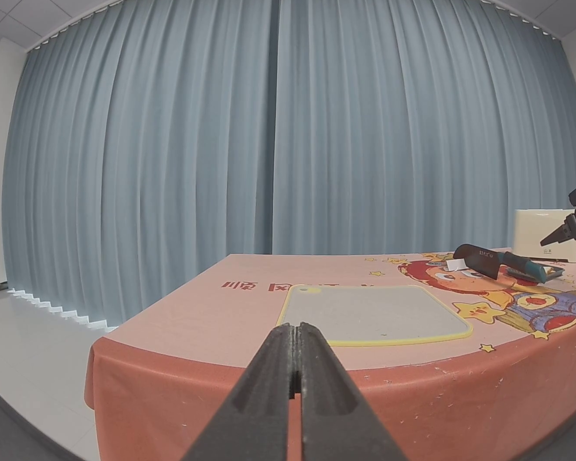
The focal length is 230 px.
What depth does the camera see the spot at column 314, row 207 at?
124.1 centimeters.
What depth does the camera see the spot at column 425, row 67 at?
114.1 centimeters.
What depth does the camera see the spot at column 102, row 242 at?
133.5 centimeters.
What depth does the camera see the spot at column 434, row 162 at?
120.8 centimeters.
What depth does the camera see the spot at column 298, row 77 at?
119.0 centimeters.
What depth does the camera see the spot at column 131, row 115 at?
124.9 centimeters.
